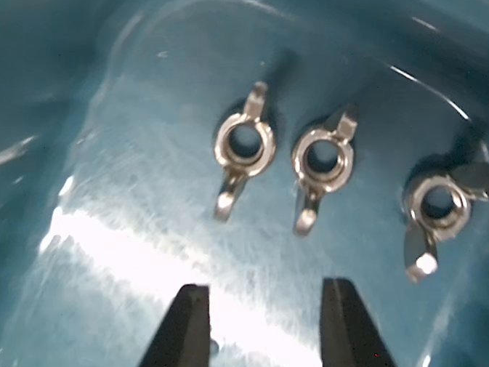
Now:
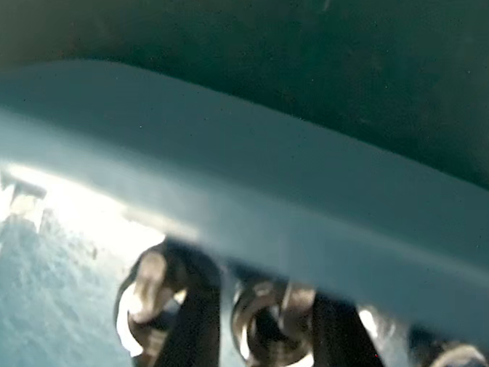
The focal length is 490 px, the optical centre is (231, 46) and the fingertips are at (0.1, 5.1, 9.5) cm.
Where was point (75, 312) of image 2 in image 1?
[179, 142]
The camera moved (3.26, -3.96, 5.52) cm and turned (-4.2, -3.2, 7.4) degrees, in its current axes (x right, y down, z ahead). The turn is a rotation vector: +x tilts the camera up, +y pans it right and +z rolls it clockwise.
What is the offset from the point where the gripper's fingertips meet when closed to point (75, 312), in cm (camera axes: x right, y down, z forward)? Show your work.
Same point in image 1: (179, 142)
Lens distortion: small
Corrected for the turn = (179, 142) rotated by (4.2, 3.2, -7.4) degrees = (217, 109)
Disparity in y = 109 − 312 = -203 px
Pixels from centre = 109 − 46 = 63 px
Depth = (focal length × move down − pixels from centre × move ahead) / disparity = (490 × (-3.96) − 63 × 5.52) / (-203) = (-1940.4 − 347.76) / (-203) = -2288.16 / (-203) = 11.3 cm
Right of the camera ≈ -3.6 cm
Down from the camera ≈ 5.7 cm
From the fingertips = (right, down, depth) − fingertips = (-3.6, 5.7, 11.3) − (0.1, 5.1, 9.5) = (-3.7, 0.6, 1.8) cm
Would the fingertips close on that exact spot? maybe
